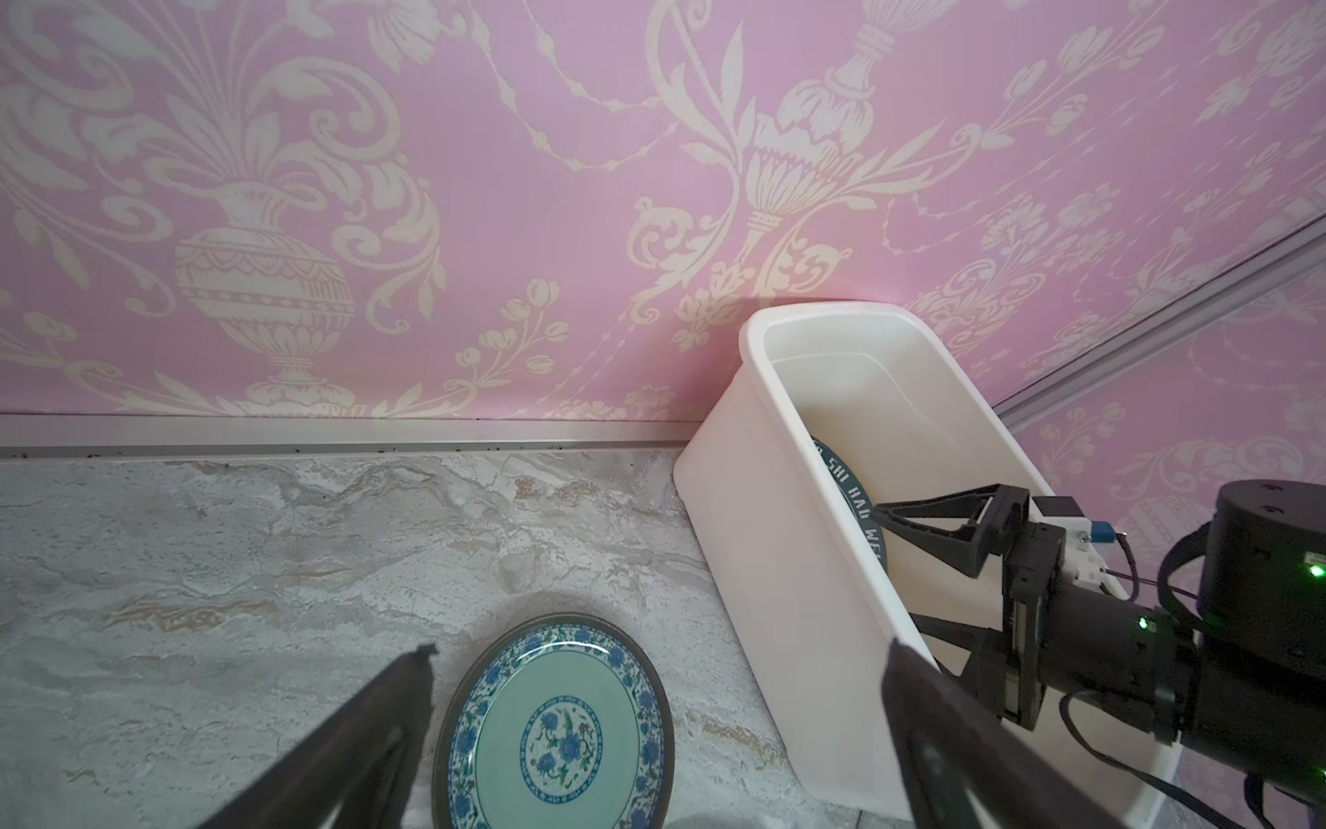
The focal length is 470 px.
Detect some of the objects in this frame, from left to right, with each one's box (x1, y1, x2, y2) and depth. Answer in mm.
1. blue floral plate: [432, 614, 673, 829], 311 mm
2. white plastic bin: [675, 303, 1179, 829], 298 mm

